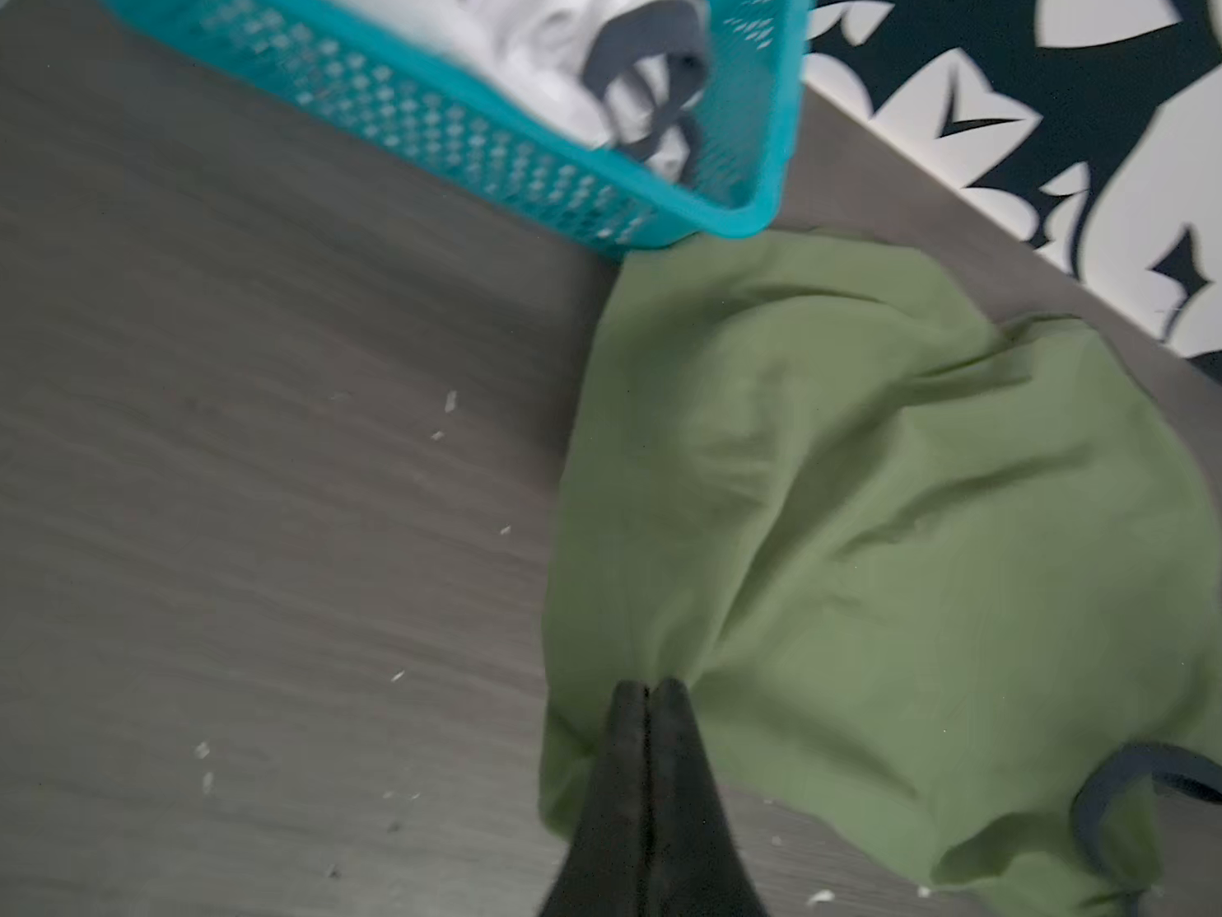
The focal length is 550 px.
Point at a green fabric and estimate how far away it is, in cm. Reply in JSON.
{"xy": [890, 520], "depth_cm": 36.8}
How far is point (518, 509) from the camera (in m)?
0.282
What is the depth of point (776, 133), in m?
0.283
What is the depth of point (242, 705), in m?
0.218
